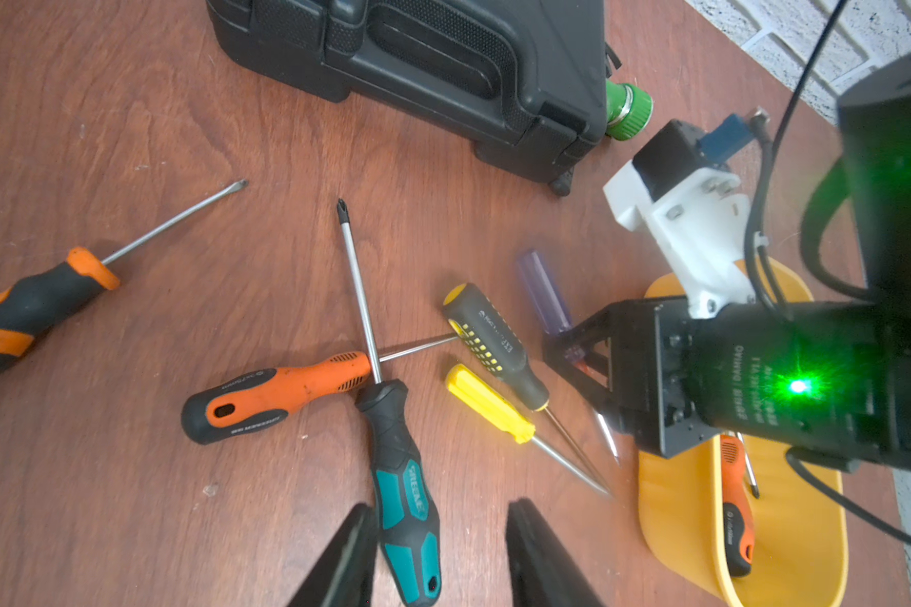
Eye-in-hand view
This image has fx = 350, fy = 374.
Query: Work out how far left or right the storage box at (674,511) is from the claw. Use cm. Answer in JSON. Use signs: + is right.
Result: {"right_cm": 15.9}
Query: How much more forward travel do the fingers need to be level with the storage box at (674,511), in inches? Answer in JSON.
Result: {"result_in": 3.7}
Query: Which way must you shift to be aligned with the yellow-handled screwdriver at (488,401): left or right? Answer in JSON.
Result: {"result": "right"}
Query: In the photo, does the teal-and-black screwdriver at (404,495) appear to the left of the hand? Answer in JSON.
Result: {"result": true}
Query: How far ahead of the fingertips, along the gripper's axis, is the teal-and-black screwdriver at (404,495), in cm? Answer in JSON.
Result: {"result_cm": 5.4}
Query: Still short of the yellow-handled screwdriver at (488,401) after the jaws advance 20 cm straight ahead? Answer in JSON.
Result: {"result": false}
